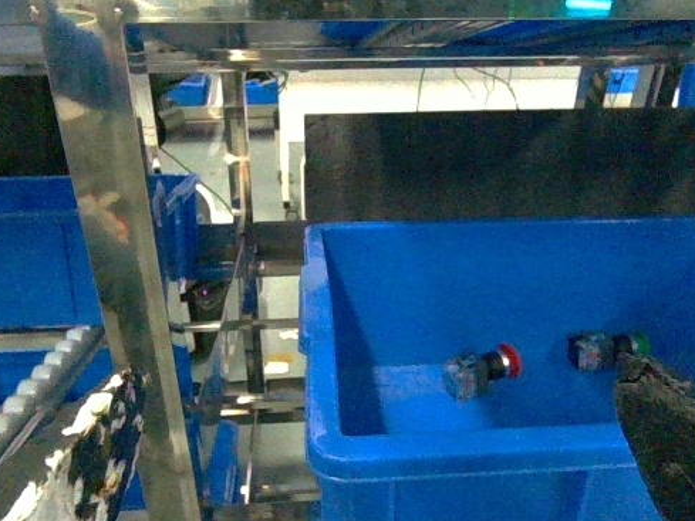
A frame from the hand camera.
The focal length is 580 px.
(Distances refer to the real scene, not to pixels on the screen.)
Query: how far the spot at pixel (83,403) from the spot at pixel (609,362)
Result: The distance is about 63.9 centimetres.
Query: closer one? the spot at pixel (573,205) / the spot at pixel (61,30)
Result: The spot at pixel (61,30), by the look of it.
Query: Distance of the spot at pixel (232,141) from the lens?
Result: 99.2 centimetres, roughly.
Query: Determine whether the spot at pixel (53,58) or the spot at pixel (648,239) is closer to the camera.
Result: The spot at pixel (53,58), by the look of it.
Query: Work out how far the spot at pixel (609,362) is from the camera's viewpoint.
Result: Around 63.0 centimetres.
